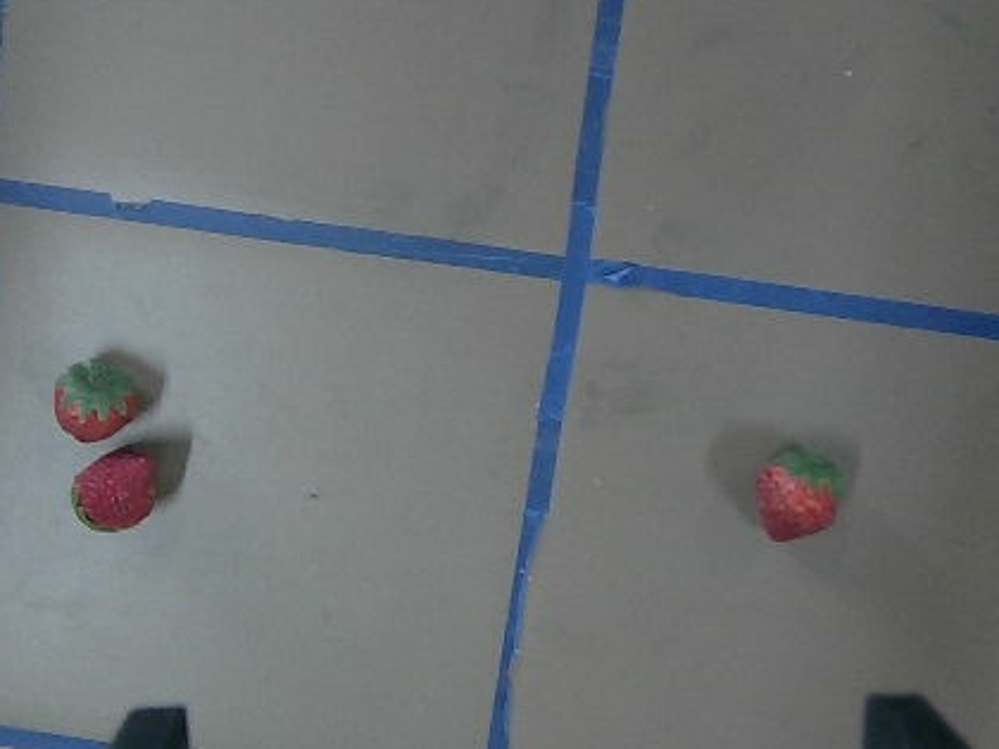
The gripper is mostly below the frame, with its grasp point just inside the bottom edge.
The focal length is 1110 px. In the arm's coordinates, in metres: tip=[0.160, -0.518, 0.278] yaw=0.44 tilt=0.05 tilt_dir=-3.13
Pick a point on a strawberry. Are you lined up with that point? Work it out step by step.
Strawberry: pixel (800, 491)
Spot straight below the gripper: (509, 412)
Offset right in the image ~ 0.110 m
Offset up in the image ~ -0.029 m
Image right, in the arm's axes = (cos(yaw), sin(yaw)) = (cos(0.44), sin(0.44)) = (0.905, 0.426)
Image up, in the arm's axes = (-sin(yaw), cos(yaw)) = (-0.426, 0.905)
Move = offset right * image right + offset up * image up = 0.110 * (0.905, 0.426) + (-0.029) * (-0.426, 0.905) = (0.112, 0.021) m
New position = tip + move = (0.160, -0.518) + (0.112, 0.021) = (0.272, -0.497) m
Length of the move = sqrt(0.112**2 + 0.021**2) = 0.114 m
Lined up (within 0.02 m)? 0.114 >= 0.02, so no
